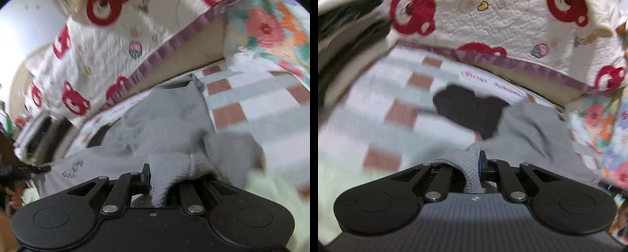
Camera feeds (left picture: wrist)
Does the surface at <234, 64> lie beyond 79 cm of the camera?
no
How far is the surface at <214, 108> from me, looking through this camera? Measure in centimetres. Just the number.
30.9
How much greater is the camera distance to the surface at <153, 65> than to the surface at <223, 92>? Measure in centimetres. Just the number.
22.1
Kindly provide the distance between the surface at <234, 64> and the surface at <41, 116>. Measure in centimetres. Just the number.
93.4
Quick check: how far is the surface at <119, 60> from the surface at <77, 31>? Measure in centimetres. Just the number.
28.7
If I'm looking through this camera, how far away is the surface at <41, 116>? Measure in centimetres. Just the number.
62.3
